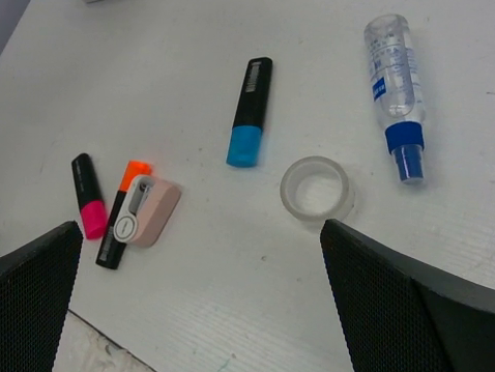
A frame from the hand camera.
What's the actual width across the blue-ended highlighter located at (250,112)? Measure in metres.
Around 0.025 metres, I'd say.
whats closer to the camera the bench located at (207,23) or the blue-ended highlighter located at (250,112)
The closer one is the blue-ended highlighter.
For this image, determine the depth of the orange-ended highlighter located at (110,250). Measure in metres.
Approximately 0.378 metres.
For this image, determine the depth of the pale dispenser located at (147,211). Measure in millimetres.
It's 357 millimetres away.
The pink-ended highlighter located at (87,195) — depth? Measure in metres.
It's 0.417 metres away.
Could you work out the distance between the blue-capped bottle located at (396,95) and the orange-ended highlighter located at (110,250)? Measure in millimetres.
Around 270 millimetres.
